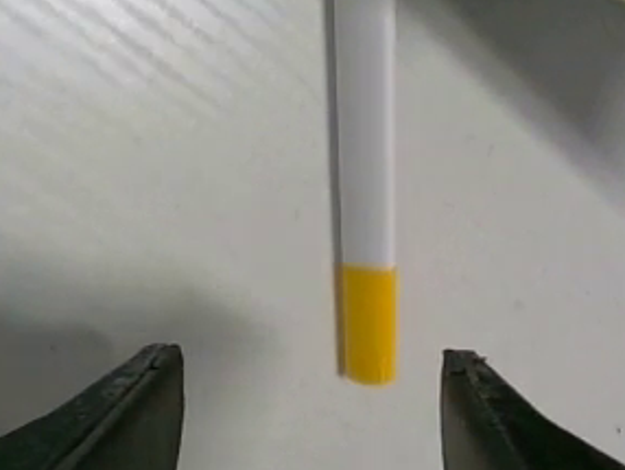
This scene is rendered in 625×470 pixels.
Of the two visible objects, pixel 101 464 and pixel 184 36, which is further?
pixel 184 36

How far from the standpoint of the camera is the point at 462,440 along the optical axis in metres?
0.118

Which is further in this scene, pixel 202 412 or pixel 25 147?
pixel 202 412

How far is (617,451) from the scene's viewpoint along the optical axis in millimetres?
286

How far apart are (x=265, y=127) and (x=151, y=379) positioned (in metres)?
0.070

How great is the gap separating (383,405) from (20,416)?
0.301 ft

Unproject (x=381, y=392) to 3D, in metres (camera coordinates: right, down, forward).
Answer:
(0.018, 0.040, 0.217)

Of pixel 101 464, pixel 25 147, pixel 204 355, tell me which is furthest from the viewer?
pixel 204 355

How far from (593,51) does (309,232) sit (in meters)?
0.095

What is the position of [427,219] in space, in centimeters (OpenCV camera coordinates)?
(2.8, -0.4, 21.0)

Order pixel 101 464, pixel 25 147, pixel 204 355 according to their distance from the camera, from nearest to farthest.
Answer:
pixel 101 464 → pixel 25 147 → pixel 204 355

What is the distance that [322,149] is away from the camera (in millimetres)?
188

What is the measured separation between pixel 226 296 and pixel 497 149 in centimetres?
8.0

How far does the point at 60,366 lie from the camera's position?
168 mm

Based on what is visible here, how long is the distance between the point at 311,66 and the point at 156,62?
0.035 m

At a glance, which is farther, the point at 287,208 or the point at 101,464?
the point at 287,208

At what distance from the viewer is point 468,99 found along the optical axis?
0.206m

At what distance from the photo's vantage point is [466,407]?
114 millimetres

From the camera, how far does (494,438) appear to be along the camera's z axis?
9.9 cm

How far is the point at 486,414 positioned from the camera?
10.7cm

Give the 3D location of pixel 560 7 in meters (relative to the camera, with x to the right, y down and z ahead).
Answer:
(0.062, -0.057, 0.215)

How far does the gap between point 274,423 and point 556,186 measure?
0.327 feet

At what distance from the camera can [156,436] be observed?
0.127 m
